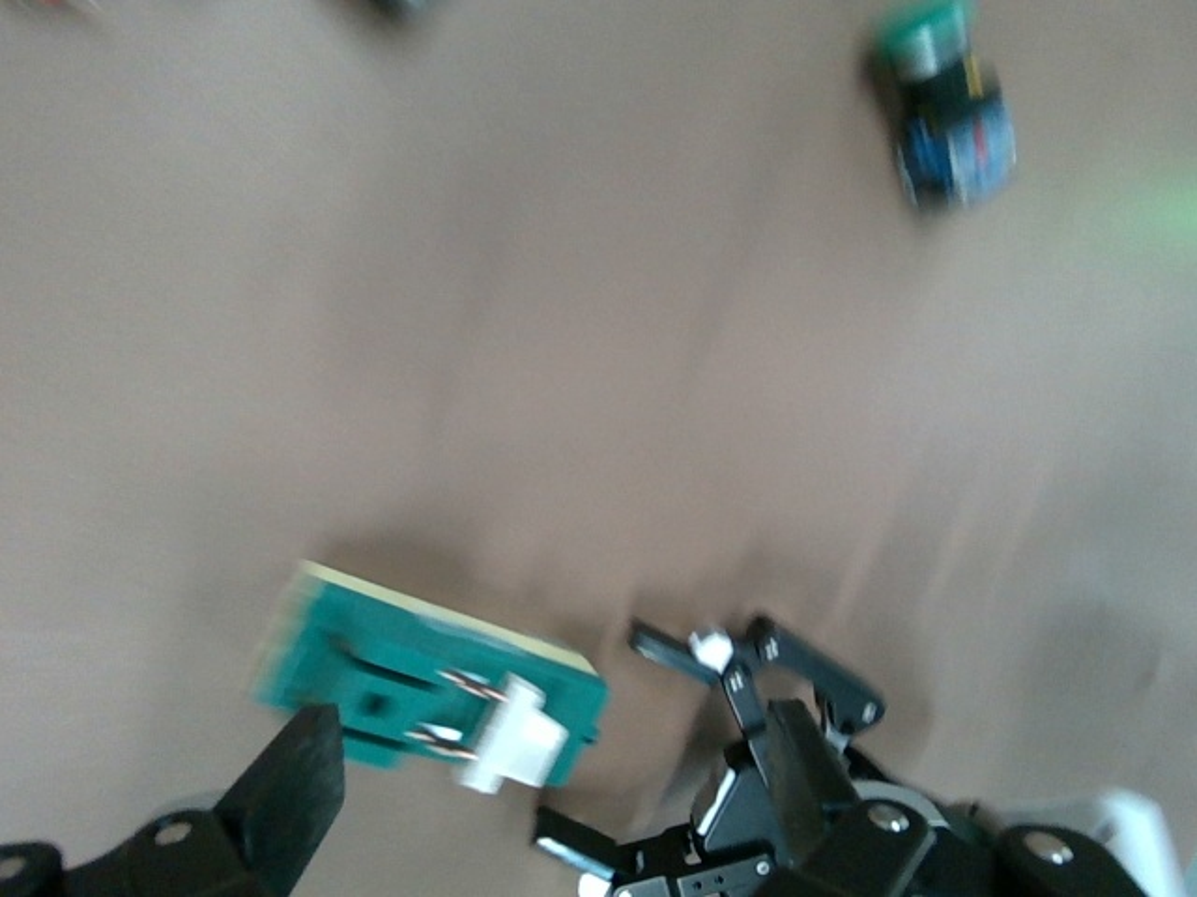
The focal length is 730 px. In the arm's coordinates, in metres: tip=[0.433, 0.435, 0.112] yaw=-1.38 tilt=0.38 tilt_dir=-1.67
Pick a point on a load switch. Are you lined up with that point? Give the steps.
Load switch: pixel (403, 677)
Going straight down, the gripper lands at: (457, 547)
Error right in the picture ≈ -0.027 m
Error up in the picture ≈ -0.025 m
Picture right, in the arm's axes = (cos(yaw), sin(yaw)) = (cos(-1.38), sin(-1.38)) = (0.190, -0.982)
Picture up, in the arm's axes = (-sin(yaw), cos(yaw)) = (0.982, 0.190)
Move = error right · picture right + error up · picture up = -0.027 · (0.190, -0.982) + (-0.025) · (0.982, 0.190) = (-0.030, 0.022) m
Goal = tip + move = (0.433, 0.435) + (-0.030, 0.022) = (0.403, 0.457) m
Distance to move = √((-0.030)² + 0.022²) = 0.037 m
Lined up (within 0.02 m)? 0.037 ≥ 0.02, so no
